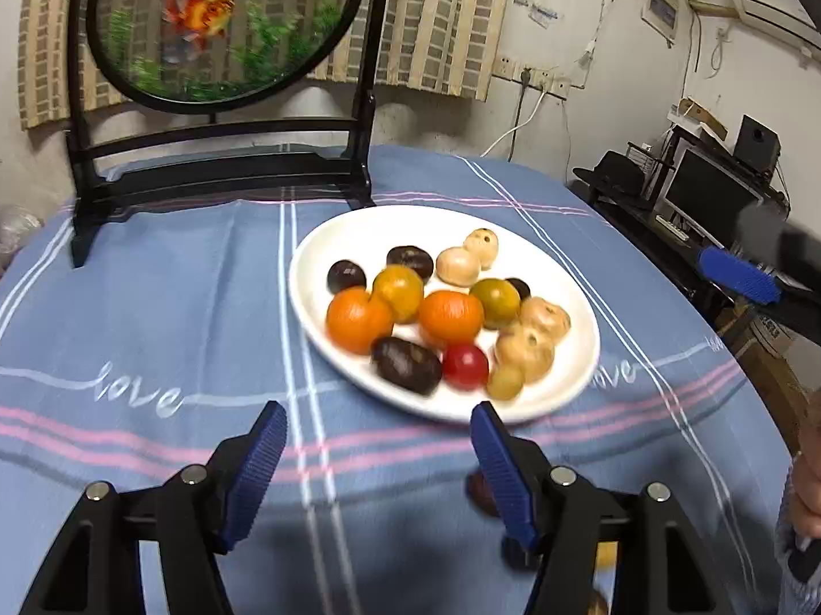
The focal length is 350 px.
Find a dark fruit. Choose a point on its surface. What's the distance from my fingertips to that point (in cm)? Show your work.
Where the fingertips would meet: pixel (376, 406), depth ≈ 13.1 cm
Dark fruit: pixel (407, 364), depth ≈ 19.6 cm
Ahead = object depth − fingertip depth = 19.6 − 13.1 = 6.5 cm
Right of the fingertips ≈ 1.7 cm
Down from the fingertips ≈ -0.7 cm
Straight-line distance = √(ahead² + right² + down²) = √(6.5² + 1.7² + (-0.7)²) = 6.8 cm
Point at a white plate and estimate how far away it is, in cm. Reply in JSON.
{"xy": [578, 319], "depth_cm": 27.0}
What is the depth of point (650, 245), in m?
0.86
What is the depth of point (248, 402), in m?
0.20
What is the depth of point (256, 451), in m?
0.09
